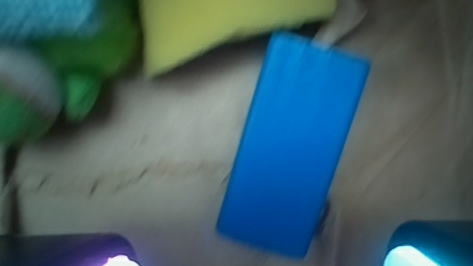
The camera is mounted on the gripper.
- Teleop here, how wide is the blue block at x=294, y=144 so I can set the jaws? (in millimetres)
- around 30 millimetres
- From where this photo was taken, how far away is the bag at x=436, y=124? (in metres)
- around 0.117 metres
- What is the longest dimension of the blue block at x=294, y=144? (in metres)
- around 0.063 metres
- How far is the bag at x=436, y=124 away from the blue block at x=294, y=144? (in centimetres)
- around 5.8 centimetres
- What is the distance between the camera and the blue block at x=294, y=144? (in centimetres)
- around 9.7 centimetres
